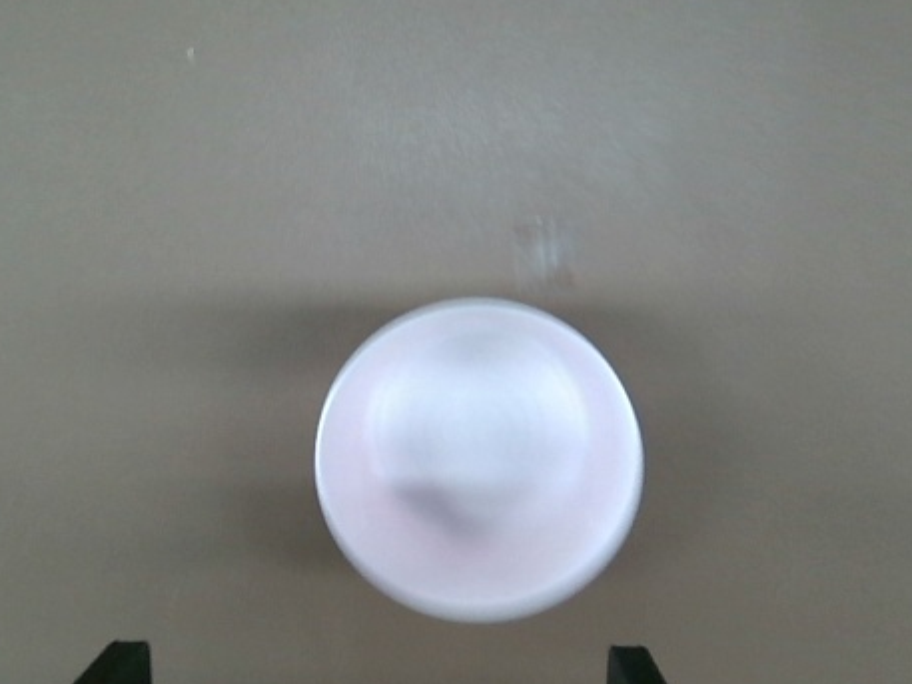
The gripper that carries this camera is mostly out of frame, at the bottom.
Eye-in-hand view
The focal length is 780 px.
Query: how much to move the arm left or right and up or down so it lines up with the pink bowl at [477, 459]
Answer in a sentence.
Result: The gripper is lined up with the pink bowl at [477, 459] once it moves 3.0 centimetres to the right and 0.9 centimetres up.
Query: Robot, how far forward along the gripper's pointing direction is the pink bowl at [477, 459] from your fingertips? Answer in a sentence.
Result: The forward distance from the fingertips along the approach axis to the pink bowl at [477, 459] is 16.4 centimetres.
